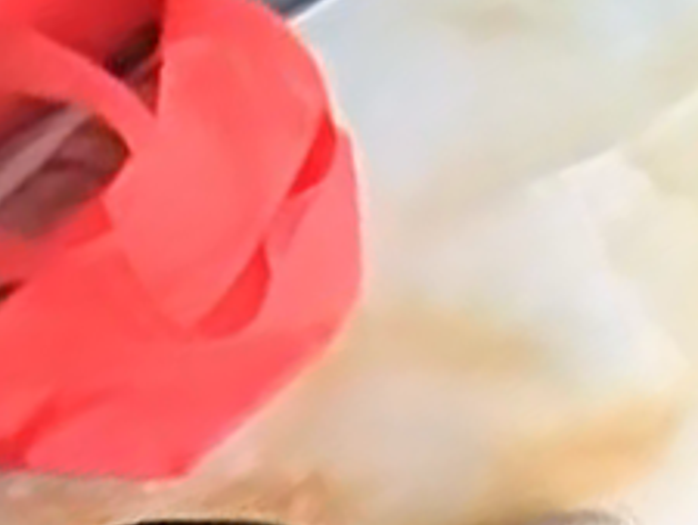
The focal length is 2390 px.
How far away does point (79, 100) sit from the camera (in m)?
0.85

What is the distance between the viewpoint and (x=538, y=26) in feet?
3.49

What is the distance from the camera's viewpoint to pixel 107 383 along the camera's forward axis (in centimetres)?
94.9

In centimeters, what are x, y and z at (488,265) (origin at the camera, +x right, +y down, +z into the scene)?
(6.0, 0.1, 102.0)

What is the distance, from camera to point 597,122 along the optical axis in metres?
1.05

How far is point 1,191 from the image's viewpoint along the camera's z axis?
89.0cm

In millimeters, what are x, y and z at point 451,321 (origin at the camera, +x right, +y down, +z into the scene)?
(43, 25, 1005)

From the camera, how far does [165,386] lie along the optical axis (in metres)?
0.96

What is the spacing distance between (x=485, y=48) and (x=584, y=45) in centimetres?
4.7

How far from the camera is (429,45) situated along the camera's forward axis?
3.435 feet

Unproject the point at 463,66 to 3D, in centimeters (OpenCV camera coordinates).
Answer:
(5.0, -8.6, 104.6)

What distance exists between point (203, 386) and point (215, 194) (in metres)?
0.12

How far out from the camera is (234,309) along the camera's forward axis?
879 millimetres

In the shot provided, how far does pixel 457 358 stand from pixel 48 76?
0.766 feet

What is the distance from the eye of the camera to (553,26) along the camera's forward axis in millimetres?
1066
